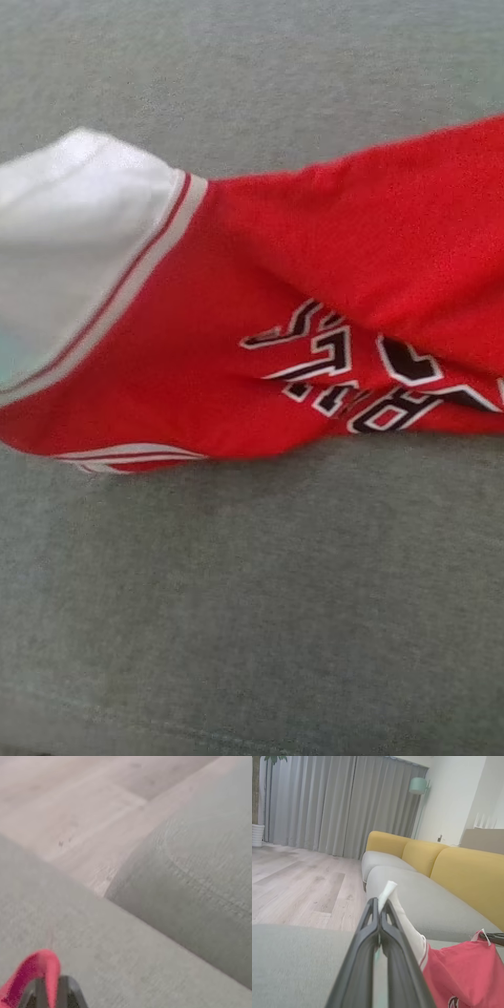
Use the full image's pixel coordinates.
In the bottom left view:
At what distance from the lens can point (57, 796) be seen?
1057 mm

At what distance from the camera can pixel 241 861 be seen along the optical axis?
1.210 ft

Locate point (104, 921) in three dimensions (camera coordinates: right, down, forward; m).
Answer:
(-0.015, 0.026, 0.253)

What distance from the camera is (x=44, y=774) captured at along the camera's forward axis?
1139mm

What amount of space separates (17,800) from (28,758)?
0.239 meters

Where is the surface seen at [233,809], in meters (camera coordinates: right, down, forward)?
(0.106, -0.071, 0.427)

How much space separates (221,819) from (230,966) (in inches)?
6.04

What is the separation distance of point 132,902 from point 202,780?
95.0 cm

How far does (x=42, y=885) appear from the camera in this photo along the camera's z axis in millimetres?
267

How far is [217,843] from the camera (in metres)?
0.385

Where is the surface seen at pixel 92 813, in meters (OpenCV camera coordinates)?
(-0.093, -0.178, 1.024)

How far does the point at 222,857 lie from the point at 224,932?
72 mm

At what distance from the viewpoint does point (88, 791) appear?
3.614ft

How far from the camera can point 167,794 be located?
1.163 meters

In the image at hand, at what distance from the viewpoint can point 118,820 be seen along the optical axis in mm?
1016

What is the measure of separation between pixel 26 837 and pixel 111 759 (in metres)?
0.504

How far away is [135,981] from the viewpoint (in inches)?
8.46
